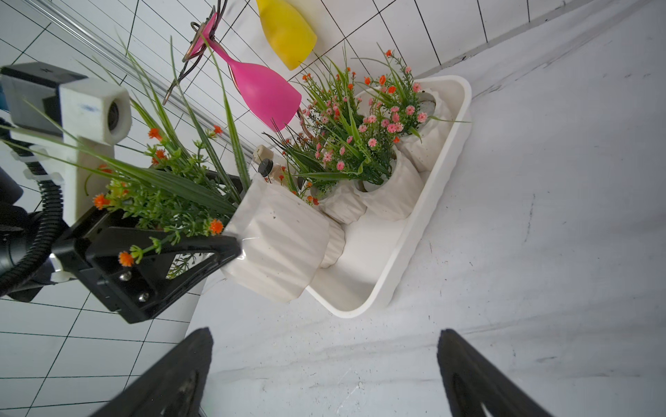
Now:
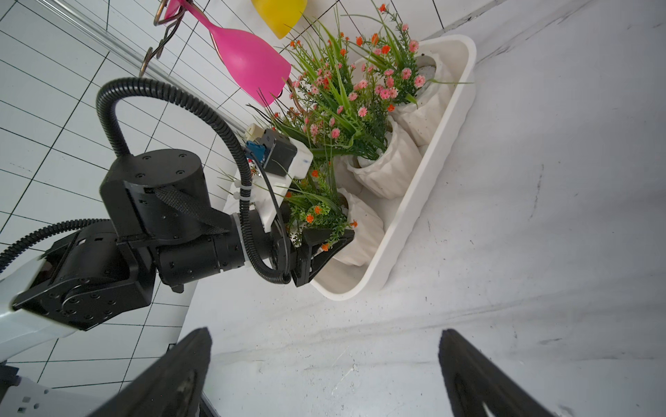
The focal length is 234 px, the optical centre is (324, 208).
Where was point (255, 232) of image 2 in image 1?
moved
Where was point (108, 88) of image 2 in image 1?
moved
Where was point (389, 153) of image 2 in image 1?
[394, 179]
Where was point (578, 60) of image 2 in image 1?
[562, 102]
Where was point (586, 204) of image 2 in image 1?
[573, 231]
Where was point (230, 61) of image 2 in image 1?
[246, 91]
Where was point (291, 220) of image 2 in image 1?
moved
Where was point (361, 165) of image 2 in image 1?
[367, 189]
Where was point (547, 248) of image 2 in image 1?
[541, 271]
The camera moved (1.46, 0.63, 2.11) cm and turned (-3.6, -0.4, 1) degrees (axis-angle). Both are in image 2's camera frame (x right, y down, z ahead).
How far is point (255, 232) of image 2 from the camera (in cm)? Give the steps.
Same point in image 1: it moved, so can't triangulate
Estimated depth ≈ 25.0 cm
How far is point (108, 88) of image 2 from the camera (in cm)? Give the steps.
Same point in image 1: it moved, so can't triangulate
Estimated depth ≈ 12.7 cm
